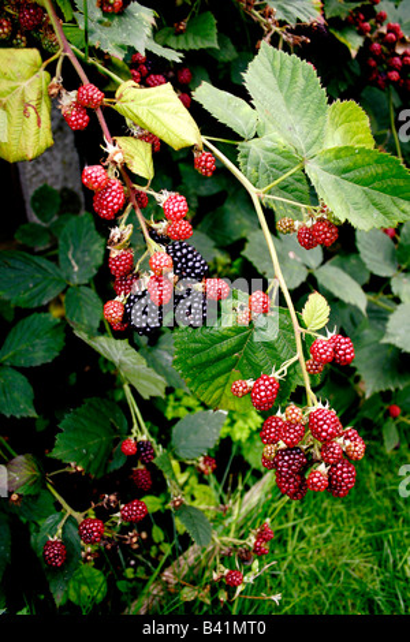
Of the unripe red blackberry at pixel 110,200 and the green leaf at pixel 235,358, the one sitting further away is the green leaf.
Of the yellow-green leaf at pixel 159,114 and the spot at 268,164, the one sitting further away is the spot at 268,164.
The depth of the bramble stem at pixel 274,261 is 12.0 inches.
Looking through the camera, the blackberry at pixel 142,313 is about 12.3 inches away.
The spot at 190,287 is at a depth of 12.2 inches.
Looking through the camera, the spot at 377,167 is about 12.2 inches away.
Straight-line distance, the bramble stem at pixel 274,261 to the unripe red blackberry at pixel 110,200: 3.2 inches.
